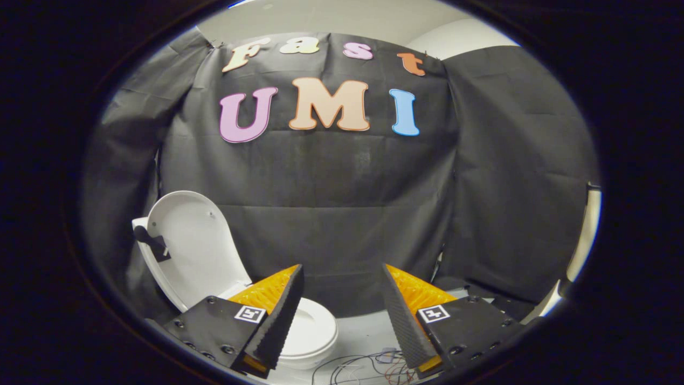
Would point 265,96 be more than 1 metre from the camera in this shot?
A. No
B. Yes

A.

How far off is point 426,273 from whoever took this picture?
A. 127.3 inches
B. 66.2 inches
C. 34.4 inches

C.

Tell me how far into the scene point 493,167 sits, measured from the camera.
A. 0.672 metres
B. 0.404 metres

A.

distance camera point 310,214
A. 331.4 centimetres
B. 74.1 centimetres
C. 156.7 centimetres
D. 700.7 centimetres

B.

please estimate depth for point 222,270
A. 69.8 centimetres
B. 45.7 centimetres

B.

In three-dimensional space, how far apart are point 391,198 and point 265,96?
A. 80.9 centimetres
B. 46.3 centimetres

A.

